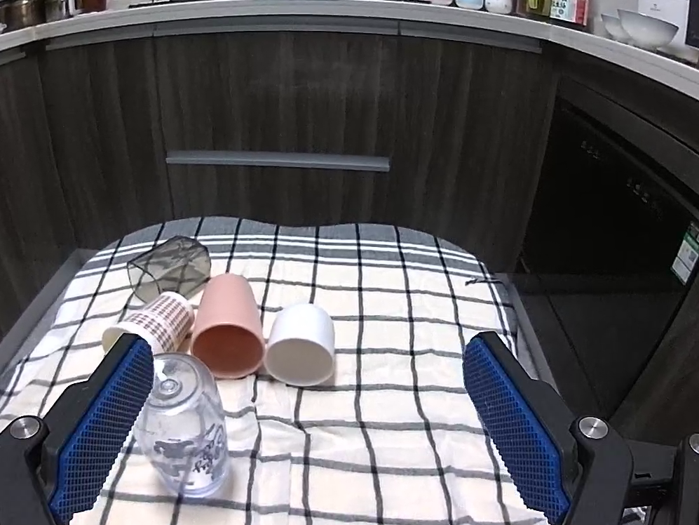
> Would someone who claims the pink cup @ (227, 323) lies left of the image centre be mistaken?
No
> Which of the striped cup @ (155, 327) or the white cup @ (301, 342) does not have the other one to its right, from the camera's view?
The white cup
